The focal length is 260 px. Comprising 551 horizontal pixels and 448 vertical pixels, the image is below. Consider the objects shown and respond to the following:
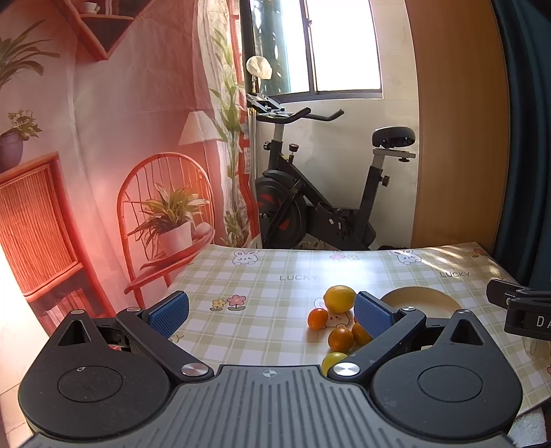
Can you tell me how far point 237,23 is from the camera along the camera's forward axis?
1002 millimetres

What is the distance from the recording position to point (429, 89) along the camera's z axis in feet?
1.868

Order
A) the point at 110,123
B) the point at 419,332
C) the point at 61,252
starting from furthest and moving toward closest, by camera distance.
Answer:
the point at 110,123 > the point at 61,252 > the point at 419,332

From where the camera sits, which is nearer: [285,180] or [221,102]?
[221,102]

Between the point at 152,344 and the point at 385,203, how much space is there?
154.8cm

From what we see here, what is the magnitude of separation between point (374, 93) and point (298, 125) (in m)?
0.525

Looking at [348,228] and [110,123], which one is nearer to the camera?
[110,123]

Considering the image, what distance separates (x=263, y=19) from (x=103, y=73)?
155.7 cm

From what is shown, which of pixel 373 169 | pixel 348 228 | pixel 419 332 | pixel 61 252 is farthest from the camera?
pixel 348 228

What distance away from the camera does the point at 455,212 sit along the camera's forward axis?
0.660 m

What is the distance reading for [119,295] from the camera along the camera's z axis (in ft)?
2.077

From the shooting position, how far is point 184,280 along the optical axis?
625 millimetres

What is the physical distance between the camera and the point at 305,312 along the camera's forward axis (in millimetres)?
492

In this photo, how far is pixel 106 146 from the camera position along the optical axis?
1.810 feet

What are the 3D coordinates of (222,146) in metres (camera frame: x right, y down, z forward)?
(-0.198, -0.360, 1.019)

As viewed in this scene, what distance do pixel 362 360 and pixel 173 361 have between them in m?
0.053

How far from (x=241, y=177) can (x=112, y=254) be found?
84.5 cm

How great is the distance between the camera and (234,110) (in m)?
1.091

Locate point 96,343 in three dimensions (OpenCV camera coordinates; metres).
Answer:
(-0.055, 0.035, 0.063)

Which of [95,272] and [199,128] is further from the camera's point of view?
[199,128]

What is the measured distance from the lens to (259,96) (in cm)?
134.0

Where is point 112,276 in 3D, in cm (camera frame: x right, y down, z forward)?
(-43.6, 12.1, 61.0)

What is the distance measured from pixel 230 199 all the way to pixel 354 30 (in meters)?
1.310
